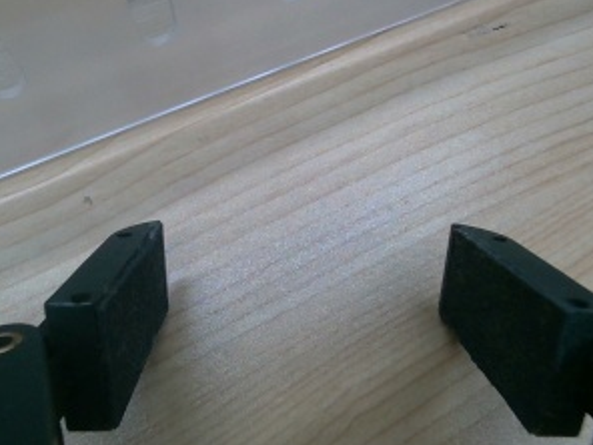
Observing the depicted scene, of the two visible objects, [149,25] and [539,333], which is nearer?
[539,333]

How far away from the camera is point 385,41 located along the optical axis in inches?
6.27

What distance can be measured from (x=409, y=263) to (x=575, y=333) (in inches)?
2.14

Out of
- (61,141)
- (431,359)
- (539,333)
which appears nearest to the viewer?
(539,333)

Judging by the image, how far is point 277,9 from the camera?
0.415ft

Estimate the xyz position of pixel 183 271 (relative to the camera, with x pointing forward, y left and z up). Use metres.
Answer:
(0.113, 0.030, -0.013)

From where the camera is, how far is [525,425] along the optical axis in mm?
72

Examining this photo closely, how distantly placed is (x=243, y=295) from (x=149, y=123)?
0.216 ft

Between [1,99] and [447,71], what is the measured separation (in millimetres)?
138

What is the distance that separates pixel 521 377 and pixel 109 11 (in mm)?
115

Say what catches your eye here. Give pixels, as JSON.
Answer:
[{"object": "clear plastic tray", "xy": [37, 79]}]

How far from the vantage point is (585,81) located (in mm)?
155

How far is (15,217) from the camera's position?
118 millimetres

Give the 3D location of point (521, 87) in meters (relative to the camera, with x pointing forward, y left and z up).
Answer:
(0.152, -0.075, 0.045)

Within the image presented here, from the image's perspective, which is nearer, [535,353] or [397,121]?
[535,353]

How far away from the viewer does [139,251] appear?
0.08 meters

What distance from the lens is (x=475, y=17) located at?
0.555ft

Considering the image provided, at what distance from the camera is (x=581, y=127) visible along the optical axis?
14.4 centimetres
